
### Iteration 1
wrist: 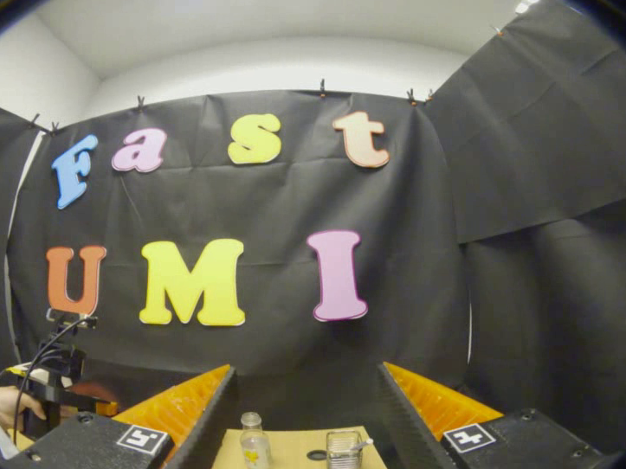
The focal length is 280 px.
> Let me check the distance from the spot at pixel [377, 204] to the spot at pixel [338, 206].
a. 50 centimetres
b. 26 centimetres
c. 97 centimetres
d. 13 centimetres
d
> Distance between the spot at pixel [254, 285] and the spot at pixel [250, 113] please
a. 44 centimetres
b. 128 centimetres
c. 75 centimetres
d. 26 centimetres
c
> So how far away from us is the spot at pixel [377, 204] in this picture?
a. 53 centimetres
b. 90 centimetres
b
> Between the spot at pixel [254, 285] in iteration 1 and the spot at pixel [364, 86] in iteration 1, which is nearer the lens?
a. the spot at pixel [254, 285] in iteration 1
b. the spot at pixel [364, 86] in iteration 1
a
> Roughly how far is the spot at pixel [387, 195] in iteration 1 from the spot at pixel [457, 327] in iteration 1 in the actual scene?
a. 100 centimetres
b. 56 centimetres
b

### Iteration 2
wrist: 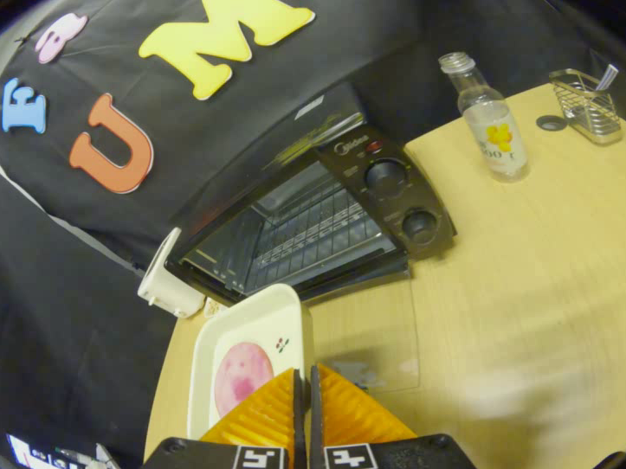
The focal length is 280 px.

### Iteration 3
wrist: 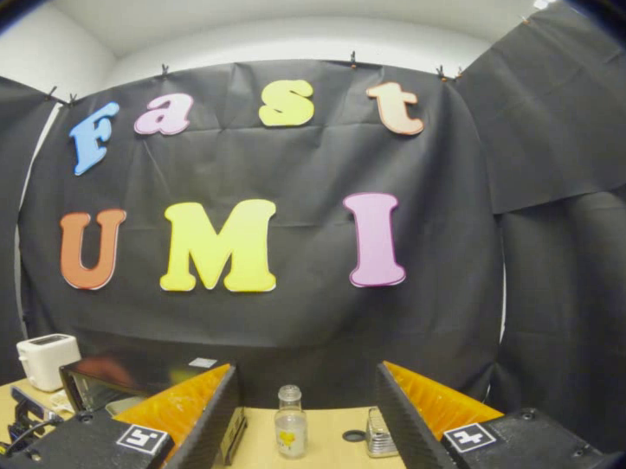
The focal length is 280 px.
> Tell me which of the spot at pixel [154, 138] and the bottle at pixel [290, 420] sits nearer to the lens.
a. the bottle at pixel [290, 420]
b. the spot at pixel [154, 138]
a
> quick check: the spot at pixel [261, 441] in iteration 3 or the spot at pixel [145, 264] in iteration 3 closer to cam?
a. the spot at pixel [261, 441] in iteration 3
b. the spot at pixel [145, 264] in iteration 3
a
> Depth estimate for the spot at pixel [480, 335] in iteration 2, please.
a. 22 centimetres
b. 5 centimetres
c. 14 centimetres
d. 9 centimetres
a
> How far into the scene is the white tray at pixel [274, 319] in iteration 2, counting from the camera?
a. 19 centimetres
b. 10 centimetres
a
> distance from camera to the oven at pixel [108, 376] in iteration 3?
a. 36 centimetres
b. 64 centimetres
a
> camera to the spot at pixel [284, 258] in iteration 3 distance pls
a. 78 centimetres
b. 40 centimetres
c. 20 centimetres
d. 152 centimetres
a
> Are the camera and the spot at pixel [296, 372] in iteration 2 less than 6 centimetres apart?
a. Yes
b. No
b
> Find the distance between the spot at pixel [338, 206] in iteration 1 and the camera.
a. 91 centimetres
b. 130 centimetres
a
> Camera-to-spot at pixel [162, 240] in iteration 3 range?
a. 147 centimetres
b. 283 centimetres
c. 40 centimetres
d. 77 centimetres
d
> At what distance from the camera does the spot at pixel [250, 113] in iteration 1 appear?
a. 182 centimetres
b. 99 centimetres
b
